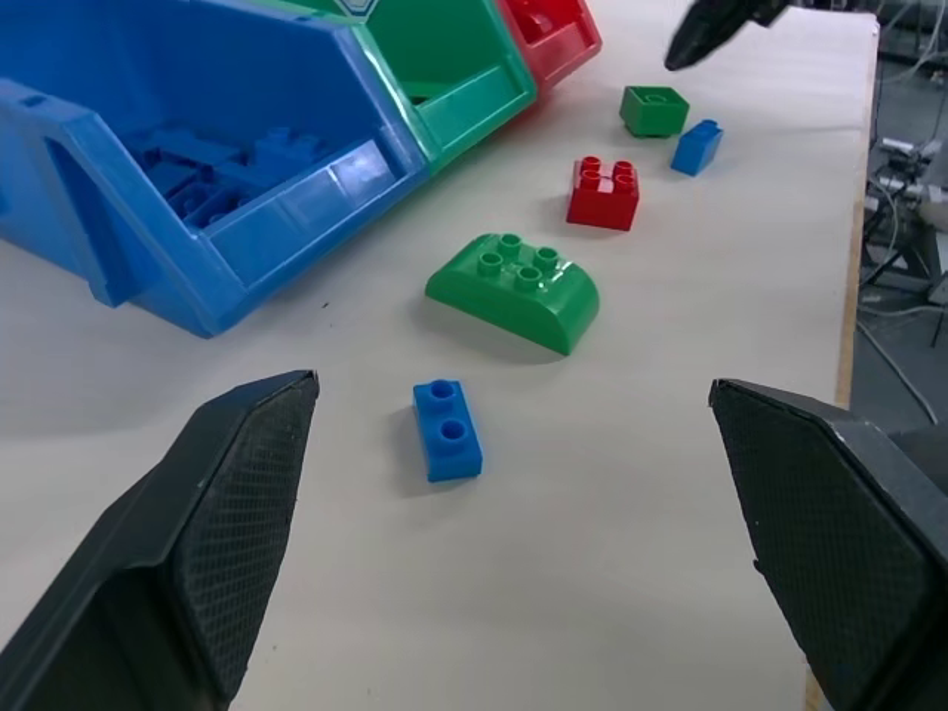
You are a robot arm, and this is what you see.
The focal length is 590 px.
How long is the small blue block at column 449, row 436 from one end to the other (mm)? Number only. 33
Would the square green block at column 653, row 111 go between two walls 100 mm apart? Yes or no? yes
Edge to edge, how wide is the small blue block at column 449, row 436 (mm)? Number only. 16
